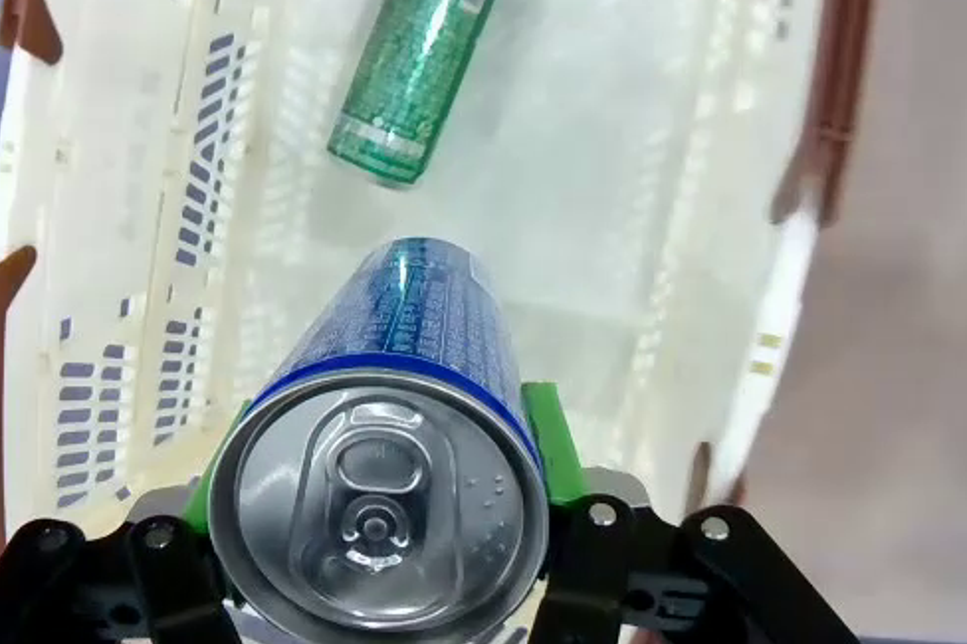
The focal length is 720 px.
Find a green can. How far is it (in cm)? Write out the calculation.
Pixel: (419, 46)
Edge pixels: (371, 31), (467, 70)
Size in pixels = sqrt((467 - 371)^2 + (70 - 31)^2) = 104 px
True size: about 4.9 cm
Distance = focal length * true size / size in pixels = 720 * 4.9 / 104 = 33.9 cm
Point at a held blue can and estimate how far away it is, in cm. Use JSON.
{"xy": [405, 401], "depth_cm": 10.8}
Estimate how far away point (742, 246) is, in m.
0.202
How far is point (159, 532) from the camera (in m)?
0.101
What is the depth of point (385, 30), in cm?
33.1
